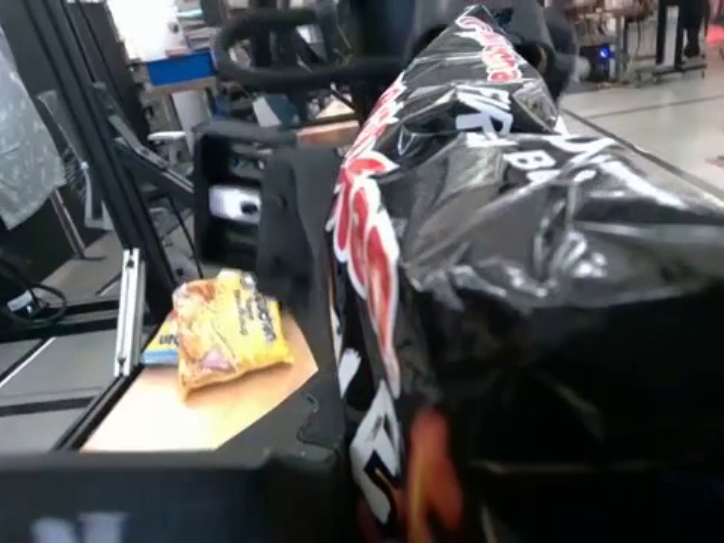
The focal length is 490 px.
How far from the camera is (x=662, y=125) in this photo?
394.8 centimetres

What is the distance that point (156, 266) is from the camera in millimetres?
628

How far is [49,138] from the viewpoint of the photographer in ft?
11.079

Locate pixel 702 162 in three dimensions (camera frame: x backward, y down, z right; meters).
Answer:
(-3.097, -0.717, 2.231)

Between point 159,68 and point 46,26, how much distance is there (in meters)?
3.972

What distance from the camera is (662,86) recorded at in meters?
5.067

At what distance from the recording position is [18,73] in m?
3.197

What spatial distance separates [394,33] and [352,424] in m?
0.193

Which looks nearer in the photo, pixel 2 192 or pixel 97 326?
pixel 97 326

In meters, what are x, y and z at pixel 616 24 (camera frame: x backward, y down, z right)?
(-5.174, -2.677, 2.761)

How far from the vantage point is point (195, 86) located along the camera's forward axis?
12.954ft

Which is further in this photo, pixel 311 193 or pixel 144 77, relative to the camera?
pixel 144 77

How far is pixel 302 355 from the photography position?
53.0 cm

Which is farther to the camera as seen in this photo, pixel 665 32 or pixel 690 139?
pixel 665 32

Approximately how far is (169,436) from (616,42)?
620.3 centimetres

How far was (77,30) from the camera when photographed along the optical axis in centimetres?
52.4

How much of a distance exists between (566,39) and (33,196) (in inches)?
146.72
